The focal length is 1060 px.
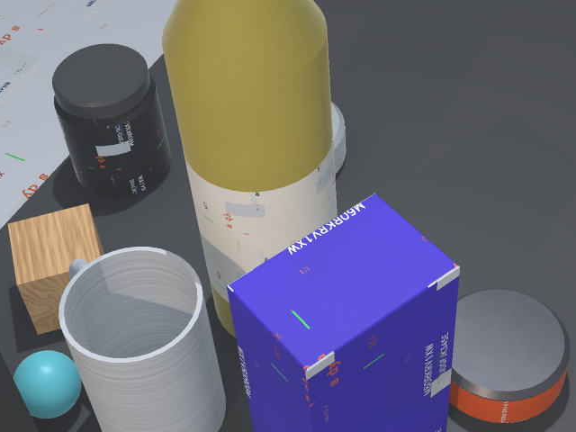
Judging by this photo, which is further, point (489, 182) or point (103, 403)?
point (489, 182)

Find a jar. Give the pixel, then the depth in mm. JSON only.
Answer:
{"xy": [111, 120], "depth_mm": 749}

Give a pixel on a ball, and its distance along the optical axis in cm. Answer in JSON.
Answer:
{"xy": [48, 383], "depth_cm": 65.6}

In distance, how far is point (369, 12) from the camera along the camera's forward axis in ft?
3.078

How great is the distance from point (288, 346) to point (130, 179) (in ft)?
1.046

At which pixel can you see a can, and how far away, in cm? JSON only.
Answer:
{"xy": [507, 355], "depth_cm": 64.9}

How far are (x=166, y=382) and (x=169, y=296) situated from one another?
7.3 cm

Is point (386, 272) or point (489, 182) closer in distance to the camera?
point (386, 272)

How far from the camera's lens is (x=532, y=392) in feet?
2.080

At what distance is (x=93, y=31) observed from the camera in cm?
217.0

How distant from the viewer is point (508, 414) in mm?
645

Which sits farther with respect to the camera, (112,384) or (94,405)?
(94,405)

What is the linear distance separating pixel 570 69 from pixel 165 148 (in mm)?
340

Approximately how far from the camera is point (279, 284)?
0.533 m

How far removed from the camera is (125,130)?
75.6 cm

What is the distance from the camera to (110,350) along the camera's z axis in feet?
2.208

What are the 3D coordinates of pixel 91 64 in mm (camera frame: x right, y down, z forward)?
(-142, -109, 765)

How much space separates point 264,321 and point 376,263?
0.066 metres

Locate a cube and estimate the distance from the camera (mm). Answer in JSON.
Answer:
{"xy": [50, 258], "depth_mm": 700}

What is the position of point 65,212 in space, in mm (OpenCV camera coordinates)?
(-152, -2, 727)

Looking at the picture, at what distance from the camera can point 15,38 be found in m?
2.172
